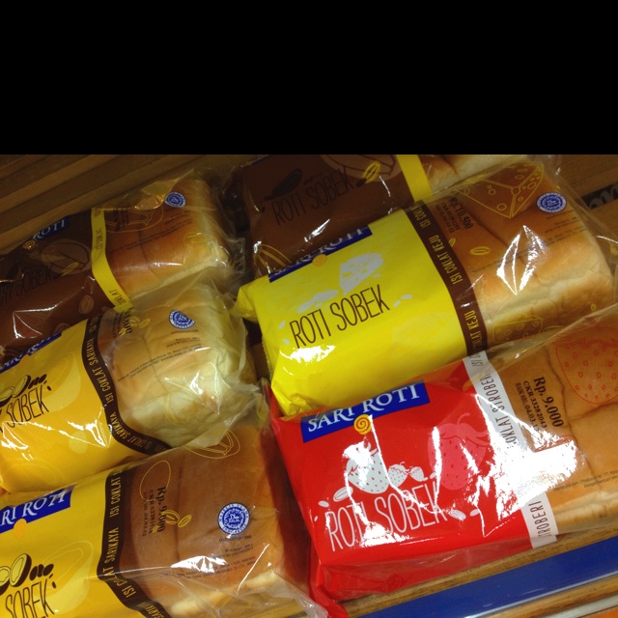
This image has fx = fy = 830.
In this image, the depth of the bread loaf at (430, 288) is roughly 0.44 m.
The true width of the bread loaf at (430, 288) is 0.09 m.
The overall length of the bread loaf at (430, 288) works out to 0.20 m.
